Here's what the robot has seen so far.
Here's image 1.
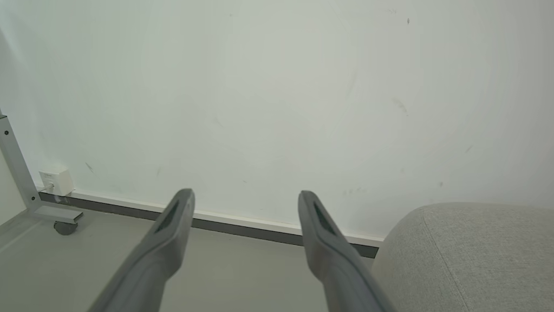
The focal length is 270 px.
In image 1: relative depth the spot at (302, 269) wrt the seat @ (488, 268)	407 millimetres
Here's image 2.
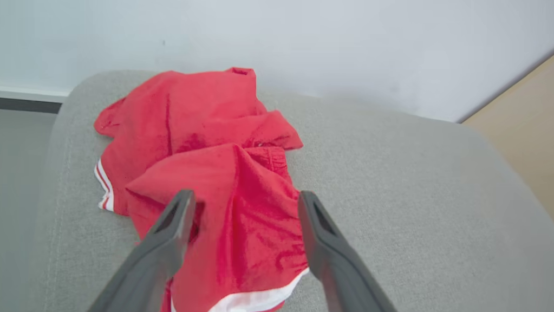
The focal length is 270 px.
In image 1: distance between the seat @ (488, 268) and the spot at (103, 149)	923 millimetres
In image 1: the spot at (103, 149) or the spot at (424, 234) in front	the spot at (424, 234)
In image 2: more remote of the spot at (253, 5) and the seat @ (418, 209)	the spot at (253, 5)
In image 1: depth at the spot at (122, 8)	610 millimetres
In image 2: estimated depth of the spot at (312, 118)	434 millimetres
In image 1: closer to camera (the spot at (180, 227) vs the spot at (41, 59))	the spot at (180, 227)
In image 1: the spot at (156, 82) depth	666 millimetres
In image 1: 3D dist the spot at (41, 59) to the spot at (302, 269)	937 millimetres
